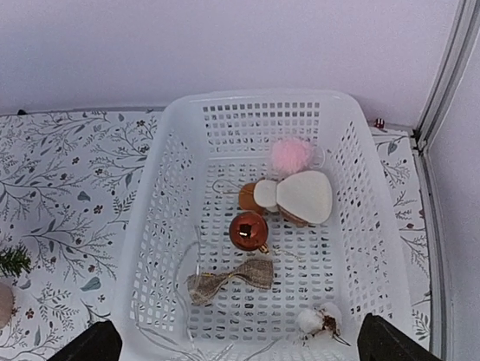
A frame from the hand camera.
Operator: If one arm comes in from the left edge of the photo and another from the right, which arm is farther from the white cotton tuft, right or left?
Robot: left
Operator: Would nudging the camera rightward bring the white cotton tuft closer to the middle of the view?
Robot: yes
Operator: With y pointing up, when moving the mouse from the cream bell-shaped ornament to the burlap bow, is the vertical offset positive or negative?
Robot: negative
